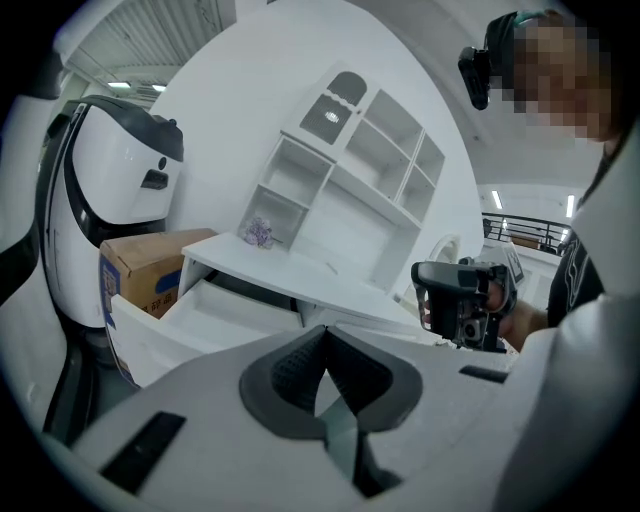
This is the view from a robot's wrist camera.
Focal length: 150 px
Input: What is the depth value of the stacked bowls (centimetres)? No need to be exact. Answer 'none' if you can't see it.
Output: none
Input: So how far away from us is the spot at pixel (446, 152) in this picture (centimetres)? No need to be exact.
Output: 109
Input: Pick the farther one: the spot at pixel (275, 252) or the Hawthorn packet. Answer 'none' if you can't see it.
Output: none
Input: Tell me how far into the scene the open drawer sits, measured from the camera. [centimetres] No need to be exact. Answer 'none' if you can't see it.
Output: 36
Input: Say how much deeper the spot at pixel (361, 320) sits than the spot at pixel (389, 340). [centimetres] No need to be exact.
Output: 39
